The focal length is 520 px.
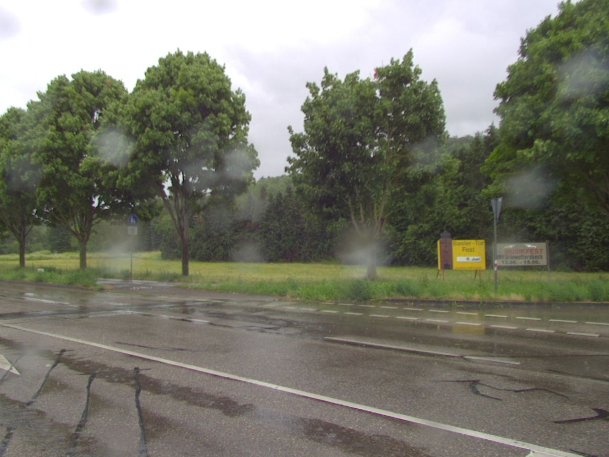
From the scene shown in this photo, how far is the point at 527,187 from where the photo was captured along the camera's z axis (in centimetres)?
2316

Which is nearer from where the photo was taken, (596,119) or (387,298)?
(387,298)

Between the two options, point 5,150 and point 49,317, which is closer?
point 49,317

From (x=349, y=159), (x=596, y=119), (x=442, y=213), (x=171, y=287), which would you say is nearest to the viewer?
(x=596, y=119)

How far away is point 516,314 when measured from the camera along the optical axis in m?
15.6

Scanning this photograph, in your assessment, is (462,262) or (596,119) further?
(462,262)

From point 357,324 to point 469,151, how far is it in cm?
3768

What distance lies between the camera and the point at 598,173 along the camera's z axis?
22.7 m

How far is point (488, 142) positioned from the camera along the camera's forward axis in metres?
47.7

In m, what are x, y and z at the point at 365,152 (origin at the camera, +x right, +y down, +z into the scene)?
(2.34, -2.87, 20.61)

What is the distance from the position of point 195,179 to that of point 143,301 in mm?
9605

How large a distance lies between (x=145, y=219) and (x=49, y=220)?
8848mm

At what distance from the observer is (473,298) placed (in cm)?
1582

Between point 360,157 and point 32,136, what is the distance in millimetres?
18653

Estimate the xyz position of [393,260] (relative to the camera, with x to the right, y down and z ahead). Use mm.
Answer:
(8409, 2975, 50450)

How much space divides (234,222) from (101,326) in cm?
5699

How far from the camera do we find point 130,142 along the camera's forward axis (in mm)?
22386

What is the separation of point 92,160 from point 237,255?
134 ft

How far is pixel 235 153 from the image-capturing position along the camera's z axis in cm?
2329

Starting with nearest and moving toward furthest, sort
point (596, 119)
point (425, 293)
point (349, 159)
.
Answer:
point (425, 293) < point (596, 119) < point (349, 159)

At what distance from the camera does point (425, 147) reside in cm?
2203

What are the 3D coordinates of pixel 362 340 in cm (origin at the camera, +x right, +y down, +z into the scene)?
(236, 452, 2176)

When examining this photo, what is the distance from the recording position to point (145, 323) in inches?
403
